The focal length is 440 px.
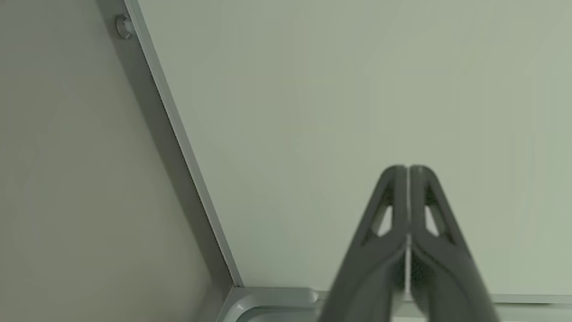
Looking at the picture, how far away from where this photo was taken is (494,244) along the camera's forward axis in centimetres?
72.4

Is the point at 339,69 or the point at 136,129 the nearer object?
the point at 339,69

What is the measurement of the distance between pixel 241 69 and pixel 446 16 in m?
0.312

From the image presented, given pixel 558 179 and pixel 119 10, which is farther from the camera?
pixel 119 10

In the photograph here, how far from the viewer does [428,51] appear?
0.581 meters

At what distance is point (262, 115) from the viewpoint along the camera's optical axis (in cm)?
72.6

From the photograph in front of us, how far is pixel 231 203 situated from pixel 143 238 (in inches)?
6.05

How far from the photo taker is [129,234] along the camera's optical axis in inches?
31.13

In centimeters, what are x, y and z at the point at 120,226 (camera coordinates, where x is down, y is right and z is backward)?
(10.3, -25.4, -77.2)

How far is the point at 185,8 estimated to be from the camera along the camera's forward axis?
0.667 m

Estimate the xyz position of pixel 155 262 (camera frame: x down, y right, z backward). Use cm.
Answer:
(18.0, -22.4, -85.4)

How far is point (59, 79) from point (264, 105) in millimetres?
271

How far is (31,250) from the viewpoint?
24.60 inches

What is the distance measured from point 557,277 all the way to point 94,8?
0.884 metres

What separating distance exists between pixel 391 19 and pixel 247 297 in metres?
0.672

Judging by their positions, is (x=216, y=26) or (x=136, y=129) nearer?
(x=216, y=26)

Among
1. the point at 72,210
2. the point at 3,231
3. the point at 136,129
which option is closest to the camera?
the point at 3,231

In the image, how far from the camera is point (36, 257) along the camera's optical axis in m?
0.631

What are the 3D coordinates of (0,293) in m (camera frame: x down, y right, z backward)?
(0.153, -0.324, -0.587)

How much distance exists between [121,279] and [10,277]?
192mm

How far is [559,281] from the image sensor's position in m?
0.723

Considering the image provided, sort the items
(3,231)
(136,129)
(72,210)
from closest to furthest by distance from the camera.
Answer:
(3,231) < (72,210) < (136,129)

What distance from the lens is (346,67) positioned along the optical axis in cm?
63.5
